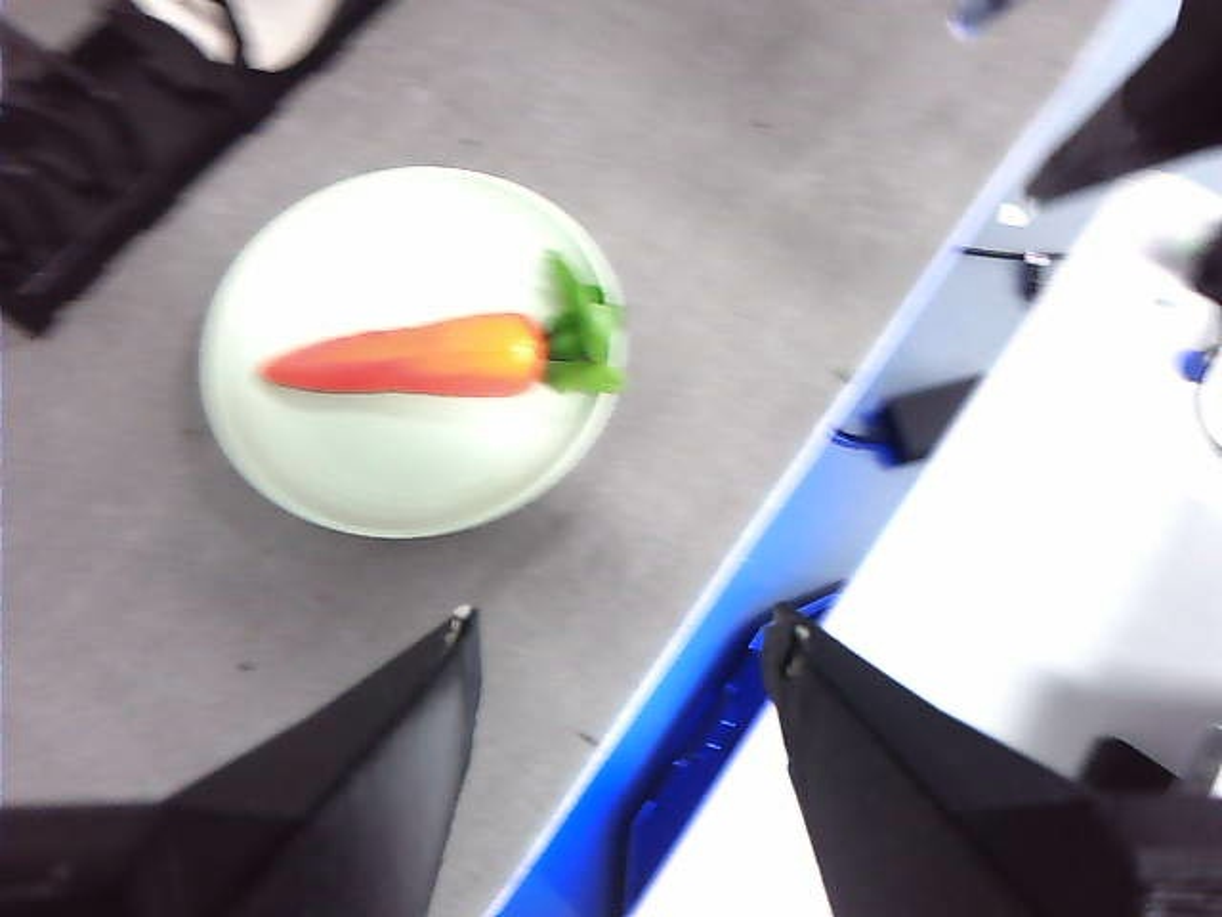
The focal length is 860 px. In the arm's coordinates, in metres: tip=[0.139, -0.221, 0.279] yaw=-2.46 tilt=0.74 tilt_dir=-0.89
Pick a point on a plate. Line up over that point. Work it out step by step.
Plate: pixel (365, 469)
Going straight down, the gripper lands at: (627, 751)
Gap right in the picture ≈ -0.126 m
Gap up in the picture ≈ 0.130 m
Picture right, in the arm's axes = (cos(yaw), sin(yaw)) = (cos(-2.46), sin(-2.46)) = (-0.777, -0.630)
Picture up, in the arm's axes = (-sin(yaw), cos(yaw)) = (0.630, -0.777)
Move = gap right × picture right + gap up × picture up = -0.126 × (-0.777, -0.630) + 0.130 × (0.630, -0.777) = (0.180, -0.022) m
New position = tip + move = (0.139, -0.221) + (0.180, -0.022) = (0.319, -0.243) m
Length of the move = √(0.180² + (-0.022)²) = 0.181 m
Lined up before moving (within 0.02 m)? 0.181 ≥ 0.02, so no
